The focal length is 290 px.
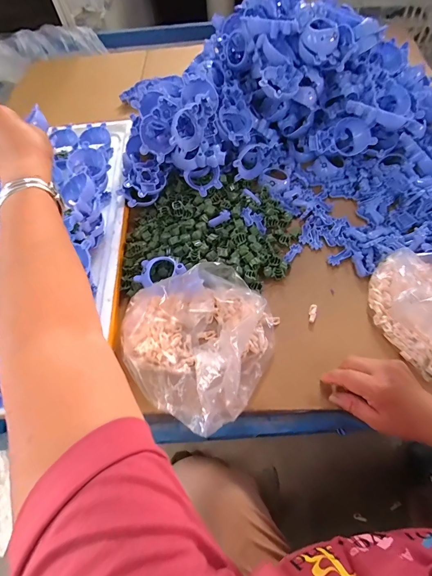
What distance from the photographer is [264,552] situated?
1.072 ft

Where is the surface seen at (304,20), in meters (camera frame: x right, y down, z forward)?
(0.139, -0.420, 0.460)

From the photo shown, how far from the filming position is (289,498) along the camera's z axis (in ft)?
2.23

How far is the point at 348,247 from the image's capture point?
459mm

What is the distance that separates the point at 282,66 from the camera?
1.552 ft

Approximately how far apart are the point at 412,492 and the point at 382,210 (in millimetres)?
612

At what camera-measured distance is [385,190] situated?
490 mm

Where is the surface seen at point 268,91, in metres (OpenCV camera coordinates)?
(0.080, -0.303, 0.451)

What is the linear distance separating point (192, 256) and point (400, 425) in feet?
1.10

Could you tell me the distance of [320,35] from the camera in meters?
0.45

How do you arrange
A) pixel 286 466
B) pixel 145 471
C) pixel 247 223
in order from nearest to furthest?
1. pixel 145 471
2. pixel 247 223
3. pixel 286 466

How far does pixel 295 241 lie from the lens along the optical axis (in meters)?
0.48

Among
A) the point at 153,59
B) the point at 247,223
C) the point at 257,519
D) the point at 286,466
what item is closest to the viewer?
the point at 257,519

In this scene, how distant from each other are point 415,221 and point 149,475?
512 mm

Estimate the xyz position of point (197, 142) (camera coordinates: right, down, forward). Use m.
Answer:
(-0.032, -0.248, 0.500)

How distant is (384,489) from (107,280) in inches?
29.29

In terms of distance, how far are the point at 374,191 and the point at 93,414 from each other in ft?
1.70

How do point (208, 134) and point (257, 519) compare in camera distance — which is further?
point (208, 134)

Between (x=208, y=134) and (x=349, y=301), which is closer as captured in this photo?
(x=349, y=301)

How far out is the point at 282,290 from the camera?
0.45 metres

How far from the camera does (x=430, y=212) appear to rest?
45.4 cm

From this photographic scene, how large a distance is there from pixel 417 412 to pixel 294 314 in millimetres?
179

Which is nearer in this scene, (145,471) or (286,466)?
(145,471)
